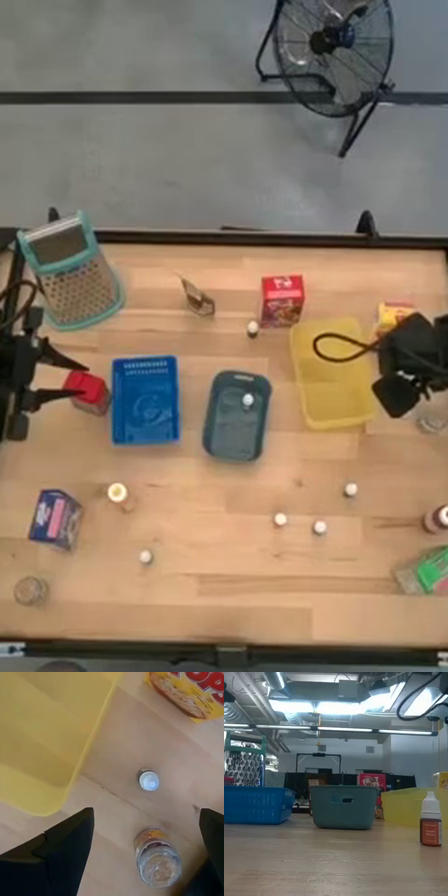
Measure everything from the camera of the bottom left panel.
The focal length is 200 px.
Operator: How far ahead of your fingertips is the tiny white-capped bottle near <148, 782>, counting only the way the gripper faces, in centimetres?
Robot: 7.0 centimeters
